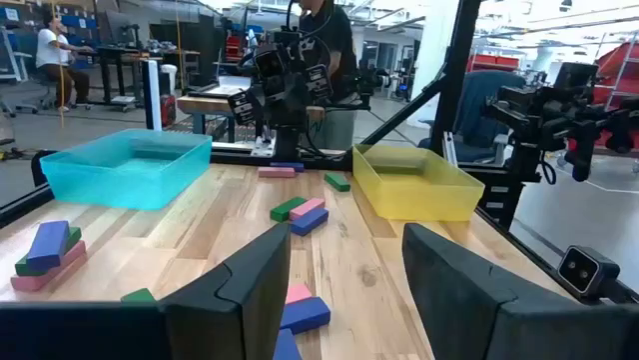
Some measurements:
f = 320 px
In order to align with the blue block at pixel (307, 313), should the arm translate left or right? left
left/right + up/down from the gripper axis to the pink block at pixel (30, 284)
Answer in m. 0.301 meters left; 0.149 meters down
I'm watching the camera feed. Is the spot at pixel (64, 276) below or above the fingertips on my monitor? below
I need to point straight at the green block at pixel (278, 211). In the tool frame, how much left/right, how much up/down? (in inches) 3.2 inches left; 6.3 inches down
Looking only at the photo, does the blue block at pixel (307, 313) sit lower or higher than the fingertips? lower
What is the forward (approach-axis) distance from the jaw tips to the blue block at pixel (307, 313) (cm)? 15.1 centimeters
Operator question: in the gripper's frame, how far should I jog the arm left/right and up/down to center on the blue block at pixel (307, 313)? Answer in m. 0.025 meters left; 0.168 meters down
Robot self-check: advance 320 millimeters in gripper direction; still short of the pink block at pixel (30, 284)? no
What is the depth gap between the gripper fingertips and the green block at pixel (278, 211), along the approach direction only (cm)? 36.6 centimeters
